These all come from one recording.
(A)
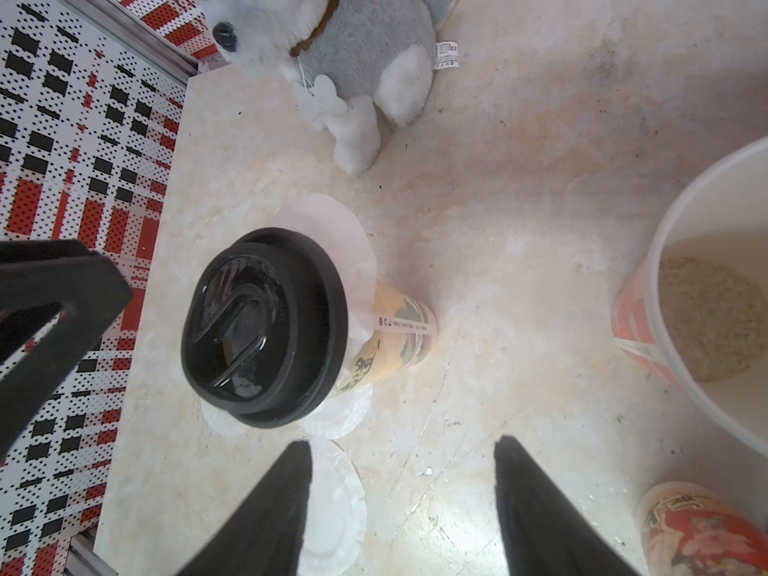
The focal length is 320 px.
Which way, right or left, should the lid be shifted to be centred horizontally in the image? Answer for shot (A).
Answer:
Right.
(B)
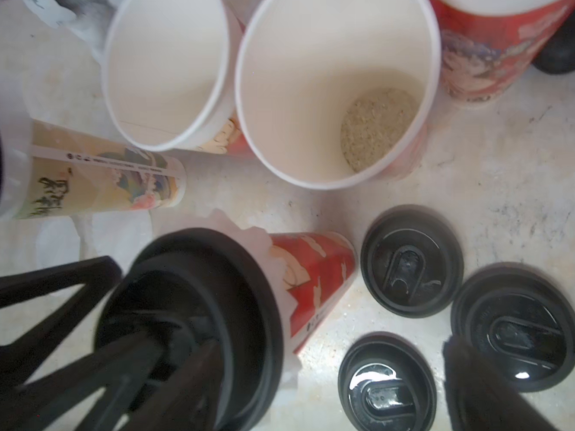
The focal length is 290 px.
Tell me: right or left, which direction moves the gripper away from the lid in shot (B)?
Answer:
Left.
